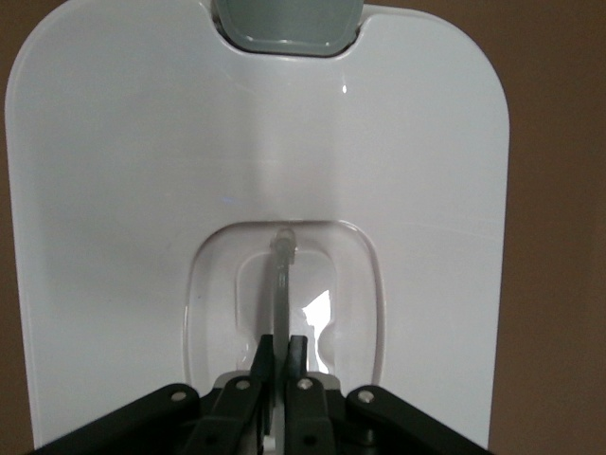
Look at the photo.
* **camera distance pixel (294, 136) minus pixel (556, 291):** -8 in
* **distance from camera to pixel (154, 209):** 6 in
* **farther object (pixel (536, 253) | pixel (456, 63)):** Pixel (536, 253)
